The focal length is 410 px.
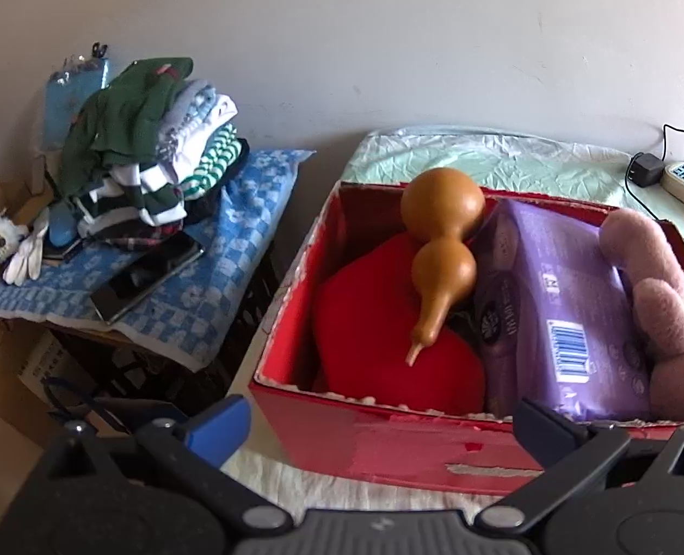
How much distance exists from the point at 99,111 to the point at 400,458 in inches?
20.31

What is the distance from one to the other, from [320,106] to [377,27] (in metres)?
0.18

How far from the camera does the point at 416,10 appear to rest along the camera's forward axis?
0.51m

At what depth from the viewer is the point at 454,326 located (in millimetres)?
253

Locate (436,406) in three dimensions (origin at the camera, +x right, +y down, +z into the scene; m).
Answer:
(0.048, 0.066, 0.197)

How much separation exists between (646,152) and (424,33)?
0.42 meters

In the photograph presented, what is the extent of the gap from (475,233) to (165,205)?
395 mm

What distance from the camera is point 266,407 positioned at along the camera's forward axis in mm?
202

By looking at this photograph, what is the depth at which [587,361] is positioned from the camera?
0.18 metres

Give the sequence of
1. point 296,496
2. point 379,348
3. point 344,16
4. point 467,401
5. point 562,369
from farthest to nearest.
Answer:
point 344,16 → point 296,496 → point 379,348 → point 467,401 → point 562,369

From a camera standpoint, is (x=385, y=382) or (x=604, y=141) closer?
(x=385, y=382)

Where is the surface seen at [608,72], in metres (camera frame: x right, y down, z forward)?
(0.400, -0.331, 0.471)

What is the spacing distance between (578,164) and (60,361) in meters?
1.33

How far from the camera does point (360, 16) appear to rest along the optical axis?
21.21 inches

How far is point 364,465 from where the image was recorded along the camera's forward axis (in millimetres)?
233

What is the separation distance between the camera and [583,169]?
52.6 centimetres

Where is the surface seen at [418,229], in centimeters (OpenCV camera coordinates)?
(4.8, -3.1, 25.4)

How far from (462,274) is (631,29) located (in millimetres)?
557

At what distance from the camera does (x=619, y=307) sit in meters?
0.20

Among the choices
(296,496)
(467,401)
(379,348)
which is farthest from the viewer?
(296,496)

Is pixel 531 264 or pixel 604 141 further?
pixel 604 141

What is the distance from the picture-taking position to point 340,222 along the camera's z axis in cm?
32.2

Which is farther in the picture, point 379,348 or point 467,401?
point 379,348
